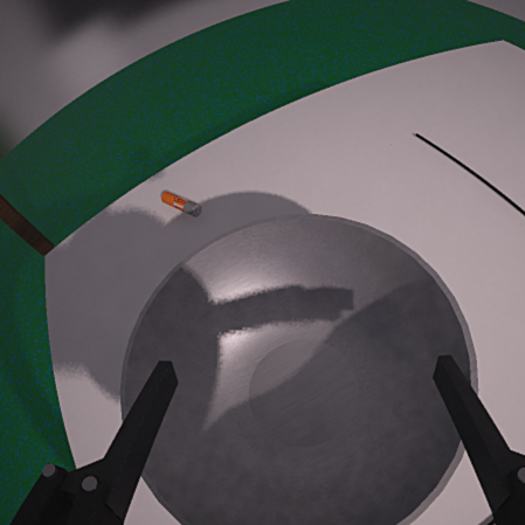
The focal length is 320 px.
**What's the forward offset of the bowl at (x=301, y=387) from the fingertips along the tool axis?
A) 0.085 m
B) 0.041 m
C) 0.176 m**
B

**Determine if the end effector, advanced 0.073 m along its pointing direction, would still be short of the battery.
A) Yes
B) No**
A

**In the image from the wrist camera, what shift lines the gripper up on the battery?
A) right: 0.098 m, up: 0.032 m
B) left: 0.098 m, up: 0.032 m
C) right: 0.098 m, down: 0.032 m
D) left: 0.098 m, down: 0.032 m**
B

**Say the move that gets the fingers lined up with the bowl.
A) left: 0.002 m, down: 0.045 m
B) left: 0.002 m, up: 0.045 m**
A

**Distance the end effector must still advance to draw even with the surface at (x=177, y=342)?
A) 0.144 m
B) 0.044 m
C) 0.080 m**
B

